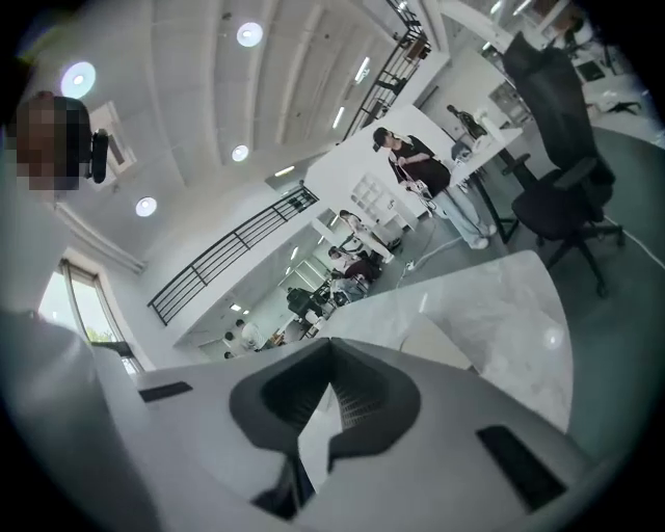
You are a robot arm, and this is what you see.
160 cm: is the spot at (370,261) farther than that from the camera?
Yep
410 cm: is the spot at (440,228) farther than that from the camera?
Nope
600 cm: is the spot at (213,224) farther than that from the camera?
Nope
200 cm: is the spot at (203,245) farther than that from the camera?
Yep
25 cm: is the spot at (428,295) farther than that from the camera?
Yep
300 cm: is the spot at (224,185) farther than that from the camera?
Yep
